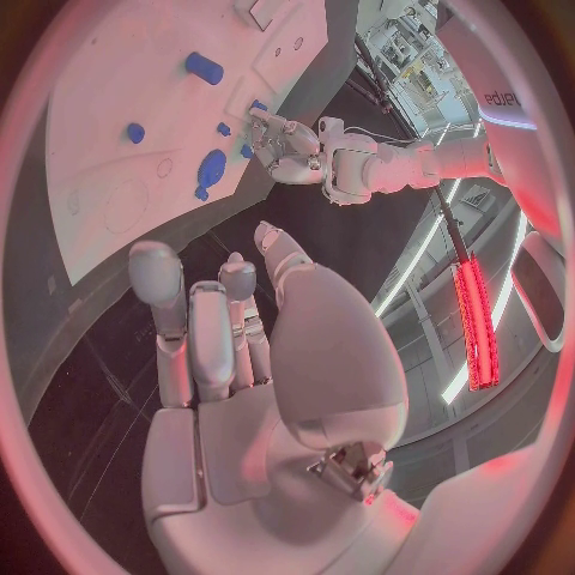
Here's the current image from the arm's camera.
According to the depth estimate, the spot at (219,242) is 0.855 meters from the camera.
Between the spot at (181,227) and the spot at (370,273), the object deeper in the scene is the spot at (370,273).
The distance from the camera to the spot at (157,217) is 0.198 meters.
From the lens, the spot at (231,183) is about 0.366 meters away.
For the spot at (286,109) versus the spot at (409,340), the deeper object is the spot at (409,340).
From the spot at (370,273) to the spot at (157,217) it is 1.306 meters.
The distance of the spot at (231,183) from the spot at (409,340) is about 2.913 meters.
